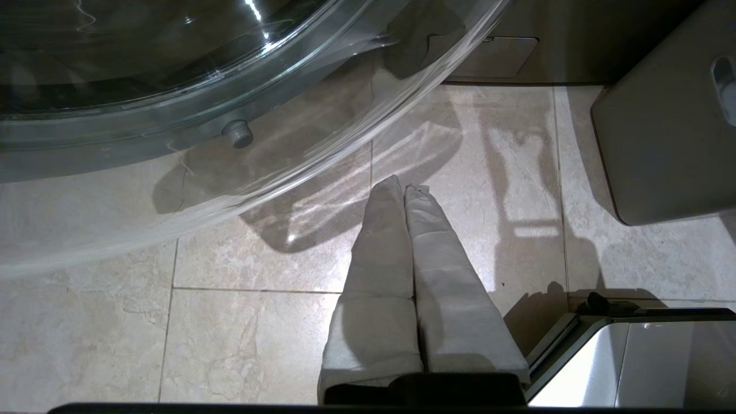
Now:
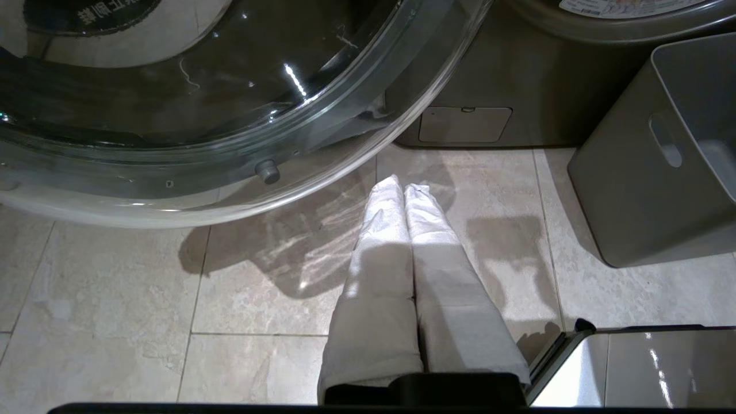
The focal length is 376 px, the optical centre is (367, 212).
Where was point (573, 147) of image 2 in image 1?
[600, 85]
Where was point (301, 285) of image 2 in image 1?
[289, 238]
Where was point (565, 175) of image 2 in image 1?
[587, 119]
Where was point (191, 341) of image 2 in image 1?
[174, 296]
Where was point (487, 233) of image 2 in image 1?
[494, 184]
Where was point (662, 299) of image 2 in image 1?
[674, 259]
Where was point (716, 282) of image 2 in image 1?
[734, 242]
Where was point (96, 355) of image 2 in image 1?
[73, 308]
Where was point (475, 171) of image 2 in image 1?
[486, 111]
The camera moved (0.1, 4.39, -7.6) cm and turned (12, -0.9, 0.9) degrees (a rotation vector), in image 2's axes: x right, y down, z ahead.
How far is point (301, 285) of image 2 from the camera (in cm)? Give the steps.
Match in image 1: (289, 238)
Lens distortion: small
With the camera's turn undone = (289, 238) rotated by (-12, 0.9, -0.9) degrees = (293, 321)
Parallax in y = 321 - 285 = 36 px
Pixels from centre = 321 - 212 = 109 px
Depth = (focal length · move down - pixels from centre · move ahead) / parallax = (376 · 4.39 - 109 · (-7.6)) / 36 = (1650.64 - (-828.4)) / 36 = 2479.04 / 36 = 68.9 cm
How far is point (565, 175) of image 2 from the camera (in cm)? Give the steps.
Match in image 1: (587, 119)
Lens distortion: small
With the camera's turn undone = (587, 119) rotated by (-12, 0.9, -0.9) degrees = (587, 196)
Parallax in x = 587 - 565 = 22 px
Pixels from centre = 587 - 367 = 220 px
Depth = (focal length · move right - pixels from centre · move ahead) / parallax = (376 · 0.1 - 220 · (-7.6)) / 22 = (37.6 - (-1672)) / 22 = 1709.6 / 22 = 77.7 cm
